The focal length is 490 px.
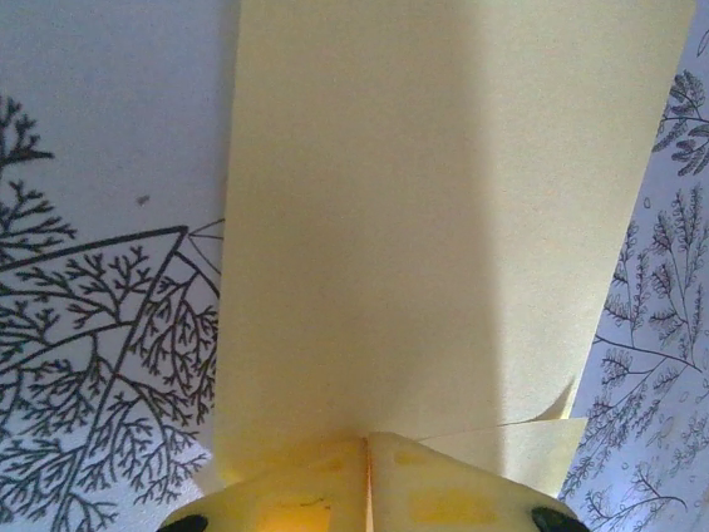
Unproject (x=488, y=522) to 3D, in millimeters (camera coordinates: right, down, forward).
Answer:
(17, 33, 61)

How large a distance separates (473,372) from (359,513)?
52 millimetres

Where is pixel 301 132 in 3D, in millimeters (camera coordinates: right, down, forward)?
(-8, -20, 73)

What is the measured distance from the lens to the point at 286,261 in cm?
7.7

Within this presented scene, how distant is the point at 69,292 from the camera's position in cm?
6.2

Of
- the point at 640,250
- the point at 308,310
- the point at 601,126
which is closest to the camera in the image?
the point at 308,310

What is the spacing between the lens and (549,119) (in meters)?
0.101

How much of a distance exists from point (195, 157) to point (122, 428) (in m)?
0.040

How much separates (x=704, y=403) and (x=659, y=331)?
0.072 m

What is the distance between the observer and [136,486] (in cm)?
7.3

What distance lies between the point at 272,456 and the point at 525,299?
6.4cm

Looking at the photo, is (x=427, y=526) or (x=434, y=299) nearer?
(x=427, y=526)

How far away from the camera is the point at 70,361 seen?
64mm

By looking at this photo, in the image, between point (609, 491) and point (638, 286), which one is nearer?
point (638, 286)

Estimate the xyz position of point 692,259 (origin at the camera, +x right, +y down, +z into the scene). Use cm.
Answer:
(11.1, -0.2, 15.8)

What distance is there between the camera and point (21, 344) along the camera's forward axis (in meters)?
0.060

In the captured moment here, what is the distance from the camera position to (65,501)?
0.068m

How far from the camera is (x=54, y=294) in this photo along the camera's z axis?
2.40 inches

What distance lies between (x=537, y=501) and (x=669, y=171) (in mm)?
111

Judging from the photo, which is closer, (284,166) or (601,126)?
(284,166)

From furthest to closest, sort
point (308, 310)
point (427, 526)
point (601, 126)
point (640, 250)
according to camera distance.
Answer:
point (640, 250)
point (601, 126)
point (308, 310)
point (427, 526)

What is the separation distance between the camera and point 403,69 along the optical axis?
0.079m
